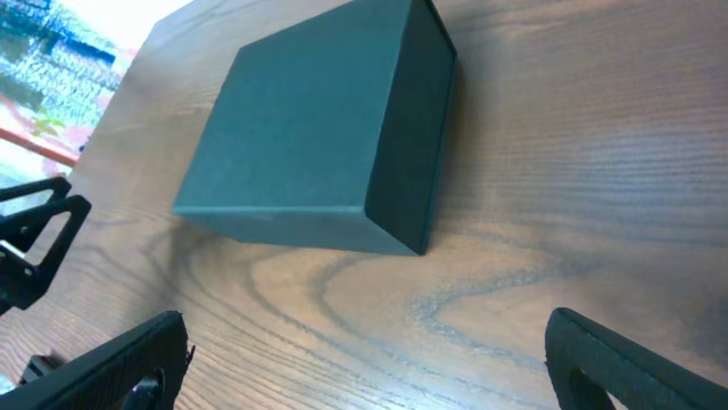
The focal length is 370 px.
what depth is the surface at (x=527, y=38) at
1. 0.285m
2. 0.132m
1. 0.285m
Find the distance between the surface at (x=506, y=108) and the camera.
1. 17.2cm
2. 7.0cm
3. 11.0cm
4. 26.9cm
4. 26.9cm
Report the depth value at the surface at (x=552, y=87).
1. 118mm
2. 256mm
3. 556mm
2. 256mm
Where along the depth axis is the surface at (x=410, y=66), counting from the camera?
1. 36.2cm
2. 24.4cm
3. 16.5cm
2. 24.4cm
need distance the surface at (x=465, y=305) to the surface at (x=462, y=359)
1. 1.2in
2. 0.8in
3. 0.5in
1. 1.2in
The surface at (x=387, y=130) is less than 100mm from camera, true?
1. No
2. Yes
1. No
